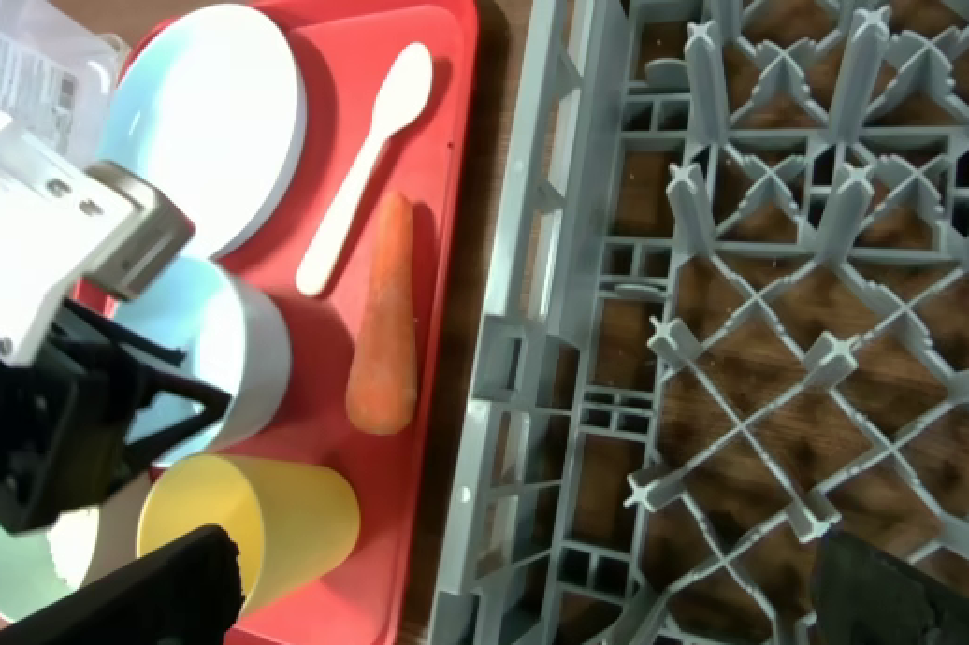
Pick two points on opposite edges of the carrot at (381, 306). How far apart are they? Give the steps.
True size ≈ 12.6 cm
Edge pixels: (381, 204), (381, 434)
Size in pixels = 434 − 204 = 230 px
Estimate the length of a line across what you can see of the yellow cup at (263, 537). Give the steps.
True size ≈ 9.9 cm
Edge pixels: (139, 521), (352, 549)
Size in pixels = √((352 − 139)² + (549 − 521)²) = 215 px
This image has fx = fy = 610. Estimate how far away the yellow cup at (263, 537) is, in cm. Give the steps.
Depth = focal length × true size ÷ size in pixels = 610 × 9.9 ÷ 215 = 28.1 cm
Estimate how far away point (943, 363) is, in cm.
22.9
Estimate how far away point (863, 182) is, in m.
0.178
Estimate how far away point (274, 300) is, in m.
0.375
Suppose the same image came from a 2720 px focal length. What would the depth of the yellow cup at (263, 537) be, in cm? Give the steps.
Depth = focal length × true size ÷ size in pixels = 2720 × 9.9 ÷ 215 = 125.2 cm
